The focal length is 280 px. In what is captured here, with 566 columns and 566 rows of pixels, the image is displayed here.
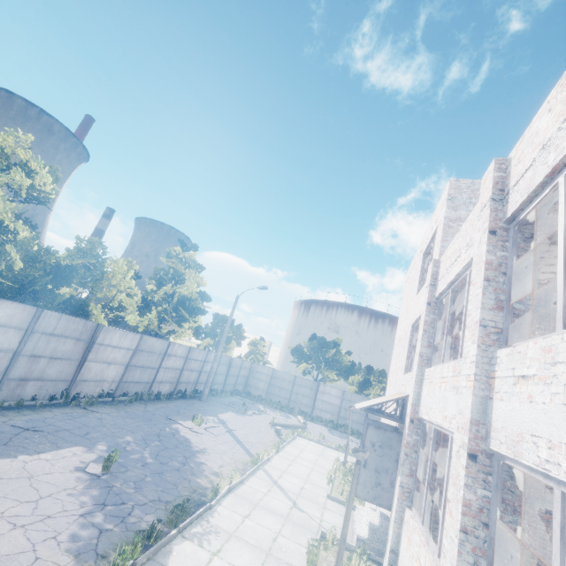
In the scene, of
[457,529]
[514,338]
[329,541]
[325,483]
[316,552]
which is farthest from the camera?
[325,483]

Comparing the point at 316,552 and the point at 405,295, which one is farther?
the point at 405,295

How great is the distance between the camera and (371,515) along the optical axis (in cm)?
939

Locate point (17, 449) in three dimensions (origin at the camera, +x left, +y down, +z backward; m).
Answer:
(7.64, 4.80, -8.14)

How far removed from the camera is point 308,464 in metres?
14.6

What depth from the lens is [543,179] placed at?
379 centimetres

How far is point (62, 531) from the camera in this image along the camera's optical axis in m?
5.76

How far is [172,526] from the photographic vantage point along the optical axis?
22.2 feet

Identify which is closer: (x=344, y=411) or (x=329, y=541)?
(x=329, y=541)

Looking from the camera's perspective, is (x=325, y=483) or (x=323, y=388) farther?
(x=323, y=388)

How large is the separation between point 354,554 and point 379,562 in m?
1.28

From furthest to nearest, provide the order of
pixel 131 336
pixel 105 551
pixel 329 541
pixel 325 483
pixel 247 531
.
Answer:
pixel 131 336 → pixel 325 483 → pixel 329 541 → pixel 247 531 → pixel 105 551

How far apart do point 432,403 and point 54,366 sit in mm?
14935

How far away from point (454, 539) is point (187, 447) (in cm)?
1105

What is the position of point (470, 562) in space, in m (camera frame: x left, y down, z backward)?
(-2.33, 3.48, -3.52)

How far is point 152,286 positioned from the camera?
899 inches

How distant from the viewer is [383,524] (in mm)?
8438

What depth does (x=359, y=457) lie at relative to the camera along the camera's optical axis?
4.98 meters

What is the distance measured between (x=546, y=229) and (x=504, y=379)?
3.19 m

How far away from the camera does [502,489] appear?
3676 mm

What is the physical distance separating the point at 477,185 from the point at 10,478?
16.2 m

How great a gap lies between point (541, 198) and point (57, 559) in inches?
391

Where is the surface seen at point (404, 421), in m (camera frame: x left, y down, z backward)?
(-3.96, 4.51, -9.23)
